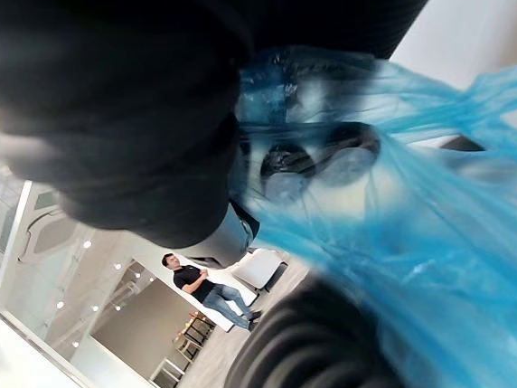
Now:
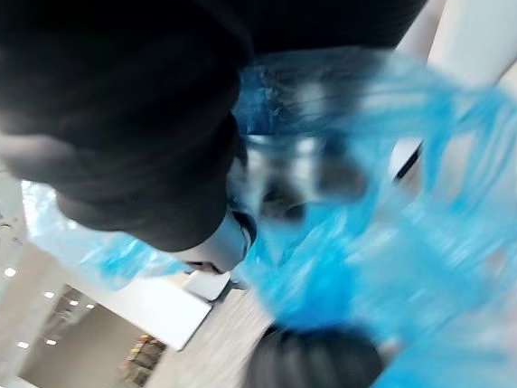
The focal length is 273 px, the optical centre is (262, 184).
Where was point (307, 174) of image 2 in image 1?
moved
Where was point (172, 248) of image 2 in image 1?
on the gripper
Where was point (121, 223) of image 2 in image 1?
on the gripper
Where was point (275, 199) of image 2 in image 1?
moved
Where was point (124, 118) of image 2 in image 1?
on the gripper
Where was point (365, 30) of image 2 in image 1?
on the gripper
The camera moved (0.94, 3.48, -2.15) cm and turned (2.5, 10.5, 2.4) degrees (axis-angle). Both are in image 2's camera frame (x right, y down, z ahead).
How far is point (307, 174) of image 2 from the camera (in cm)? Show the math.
Match in image 1: it moved, so can't triangulate
Depth ≈ 10.9 cm
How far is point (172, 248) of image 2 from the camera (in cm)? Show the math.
Match in image 1: it moves with the camera, so can't triangulate
Depth ≈ 8.4 cm
